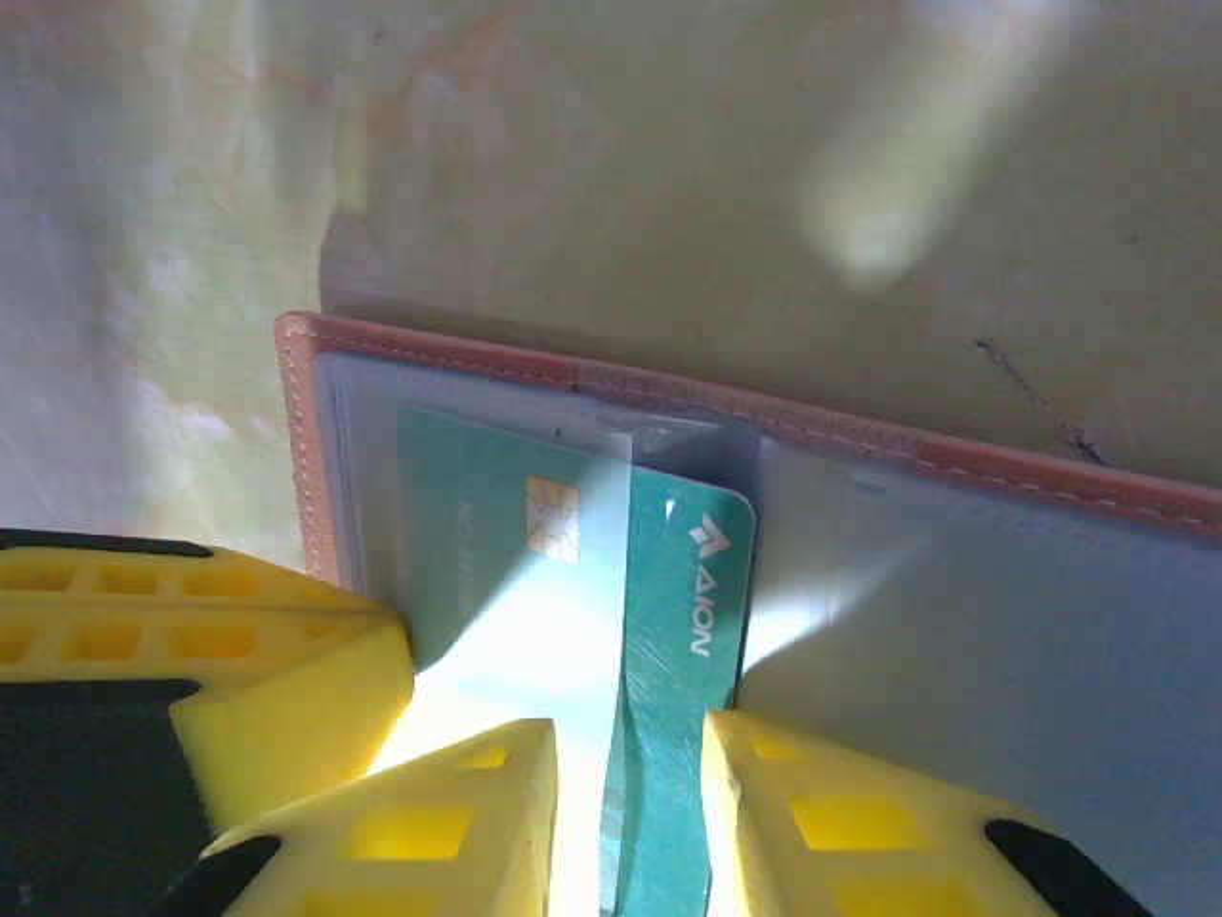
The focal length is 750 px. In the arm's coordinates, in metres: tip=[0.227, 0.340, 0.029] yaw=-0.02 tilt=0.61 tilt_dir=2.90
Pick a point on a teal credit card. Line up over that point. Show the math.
Teal credit card: at (690, 526)
Going straight down, the gripper lands at: (659, 721)
Offset right in the picture ≈ 0.004 m
Offset up in the picture ≈ 0.028 m
Picture right, in the arm's axes = (cos(yaw), sin(yaw)) = (cos(-0.02), sin(-0.02)) = (1.000, -0.020)
Picture up, in the arm's axes = (-sin(yaw), cos(yaw)) = (0.020, 1.000)
Move = offset right · picture right + offset up · picture up = 0.004 · (1.000, -0.020) + 0.028 · (0.020, 1.000) = (0.005, 0.028) m
New position = tip + move = (0.227, 0.340) + (0.005, 0.028) = (0.232, 0.368) m
Distance to move = √(0.005² + 0.028²) = 0.028 m
Lined up already (within 0.02 m)? 0.028 ≥ 0.02, so no
